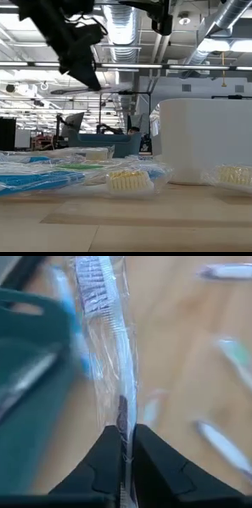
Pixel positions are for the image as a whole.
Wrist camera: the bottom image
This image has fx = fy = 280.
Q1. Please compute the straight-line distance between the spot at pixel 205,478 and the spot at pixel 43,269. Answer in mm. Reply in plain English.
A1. Straight-line distance, the spot at pixel 205,478 to the spot at pixel 43,269: 373mm.

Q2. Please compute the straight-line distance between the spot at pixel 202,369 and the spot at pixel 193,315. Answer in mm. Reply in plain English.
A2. Straight-line distance, the spot at pixel 202,369 to the spot at pixel 193,315: 70mm.

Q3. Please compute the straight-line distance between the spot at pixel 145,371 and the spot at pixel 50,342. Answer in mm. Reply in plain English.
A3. Straight-line distance, the spot at pixel 145,371 to the spot at pixel 50,342: 108mm.

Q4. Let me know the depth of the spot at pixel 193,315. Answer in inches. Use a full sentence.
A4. From where the picture was taken, the spot at pixel 193,315 is about 12.9in away.

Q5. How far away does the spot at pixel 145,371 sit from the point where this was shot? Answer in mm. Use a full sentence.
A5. From where the picture was taken, the spot at pixel 145,371 is about 302mm away.

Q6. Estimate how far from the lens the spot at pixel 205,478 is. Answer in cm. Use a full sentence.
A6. Measured from the camera, the spot at pixel 205,478 is 6.6cm away.

